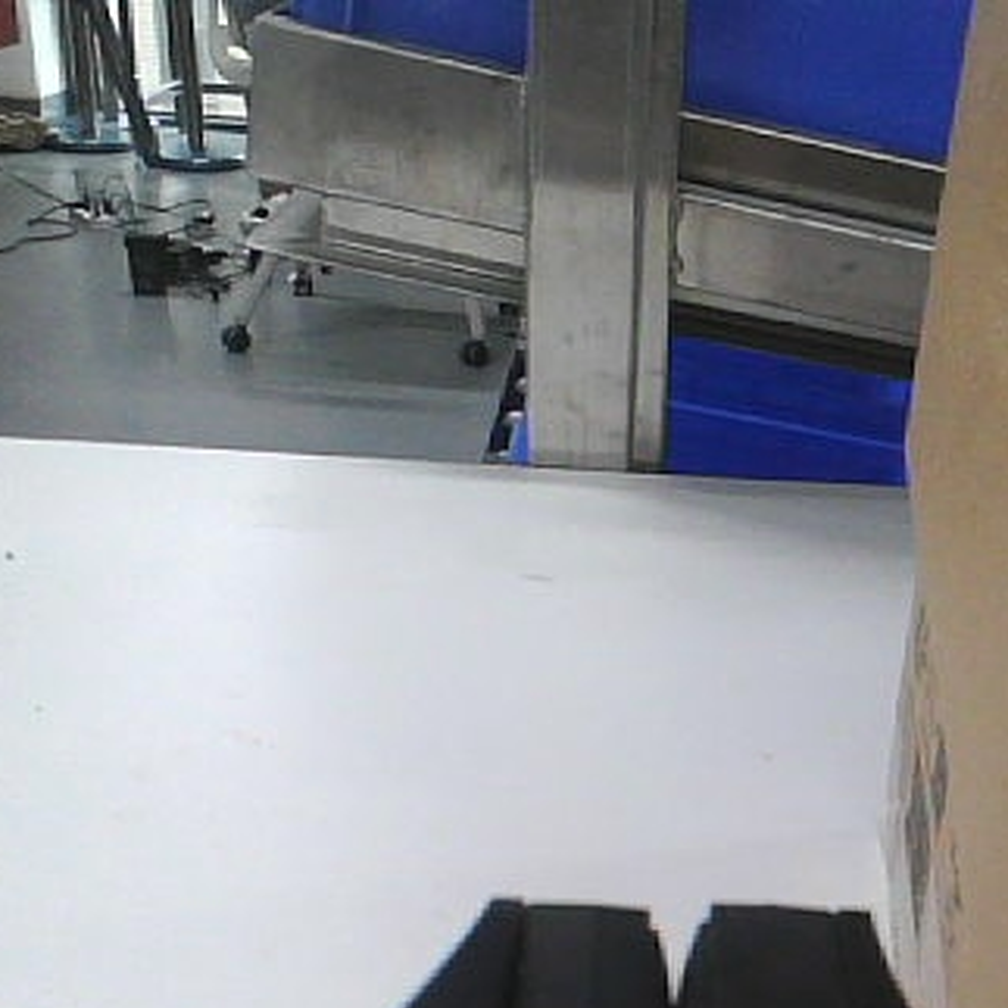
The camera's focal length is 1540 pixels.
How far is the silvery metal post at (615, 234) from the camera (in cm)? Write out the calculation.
True span ≈ 5.9 cm
Endpoints: (528, 234), (669, 234)
Span in pixels = 669 − 528 = 141 px
Depth = focal length × true span / span in pixels = 1540 × 5.9 / 141 = 64.4 cm
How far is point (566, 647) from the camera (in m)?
0.543
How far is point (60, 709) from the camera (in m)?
0.487
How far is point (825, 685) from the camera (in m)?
0.525
